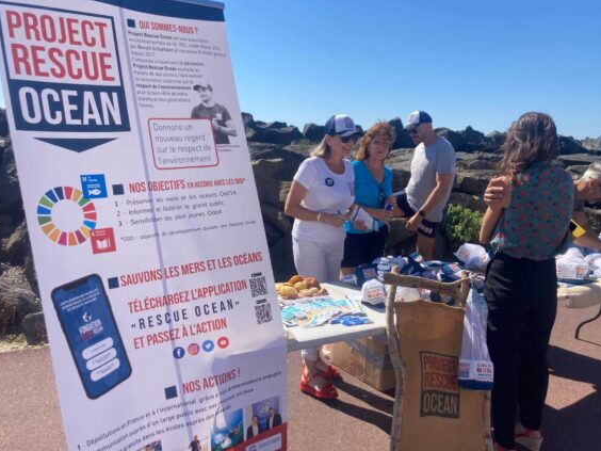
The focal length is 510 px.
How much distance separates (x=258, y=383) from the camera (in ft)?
7.02

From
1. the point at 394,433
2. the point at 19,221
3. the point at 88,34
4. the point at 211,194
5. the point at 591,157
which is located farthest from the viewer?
the point at 591,157

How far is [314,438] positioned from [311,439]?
0.08ft

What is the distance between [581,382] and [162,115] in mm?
3765

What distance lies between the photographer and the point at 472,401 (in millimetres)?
2645

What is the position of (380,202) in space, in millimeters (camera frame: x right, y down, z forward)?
(621, -180, 3923)

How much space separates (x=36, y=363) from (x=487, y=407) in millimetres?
3385

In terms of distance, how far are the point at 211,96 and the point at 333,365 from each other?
8.88 ft

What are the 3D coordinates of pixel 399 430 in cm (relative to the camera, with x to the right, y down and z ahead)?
(50, 104, 257)

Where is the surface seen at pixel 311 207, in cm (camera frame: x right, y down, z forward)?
(8, -12, 348)

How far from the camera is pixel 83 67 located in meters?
1.72

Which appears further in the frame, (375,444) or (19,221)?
(19,221)

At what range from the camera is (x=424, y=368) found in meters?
2.62

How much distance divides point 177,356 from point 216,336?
19 cm

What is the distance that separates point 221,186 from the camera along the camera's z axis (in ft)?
6.79

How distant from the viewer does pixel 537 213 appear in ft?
8.23

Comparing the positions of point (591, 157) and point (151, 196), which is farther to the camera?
point (591, 157)

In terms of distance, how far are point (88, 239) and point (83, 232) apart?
27 millimetres

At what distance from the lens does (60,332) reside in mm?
1604

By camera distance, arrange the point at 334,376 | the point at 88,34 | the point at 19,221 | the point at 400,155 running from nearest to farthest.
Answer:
the point at 88,34
the point at 334,376
the point at 19,221
the point at 400,155

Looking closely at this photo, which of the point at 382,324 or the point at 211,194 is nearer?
the point at 211,194

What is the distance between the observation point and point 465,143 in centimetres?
2657

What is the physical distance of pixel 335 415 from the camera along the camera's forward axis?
10.9 ft
